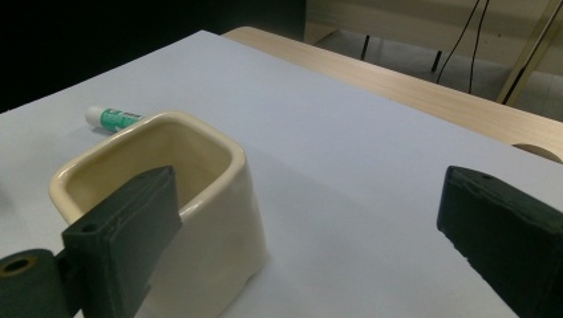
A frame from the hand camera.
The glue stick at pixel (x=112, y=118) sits 32.5 cm from the camera.
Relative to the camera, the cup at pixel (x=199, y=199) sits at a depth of 12.6 cm.
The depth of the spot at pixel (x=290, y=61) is 48.3 cm.
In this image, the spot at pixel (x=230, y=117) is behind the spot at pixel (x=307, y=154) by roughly 5.4 cm.
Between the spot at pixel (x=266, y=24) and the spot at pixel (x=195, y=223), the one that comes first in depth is the spot at pixel (x=195, y=223).
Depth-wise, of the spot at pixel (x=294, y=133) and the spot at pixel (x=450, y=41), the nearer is the spot at pixel (x=294, y=133).
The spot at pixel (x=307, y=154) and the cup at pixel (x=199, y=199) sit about 18.0 cm from each other.
